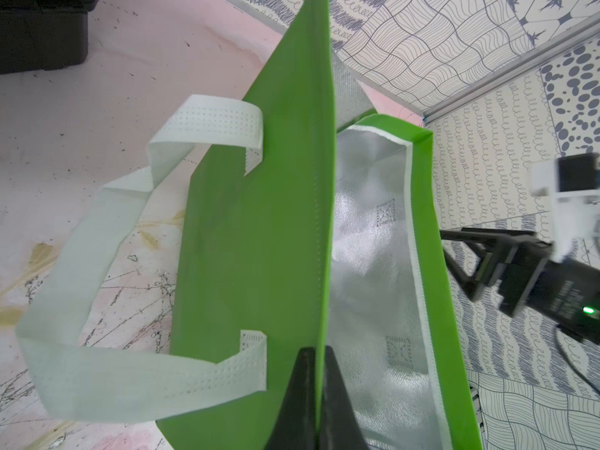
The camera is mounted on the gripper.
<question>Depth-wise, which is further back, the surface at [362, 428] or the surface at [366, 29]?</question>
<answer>It's the surface at [366, 29].</answer>
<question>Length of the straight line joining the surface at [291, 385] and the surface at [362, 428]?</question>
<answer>Just about 17.6cm.</answer>
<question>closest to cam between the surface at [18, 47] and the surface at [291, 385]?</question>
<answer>Should be the surface at [291, 385].</answer>
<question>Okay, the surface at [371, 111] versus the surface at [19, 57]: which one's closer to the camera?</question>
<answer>the surface at [371, 111]</answer>
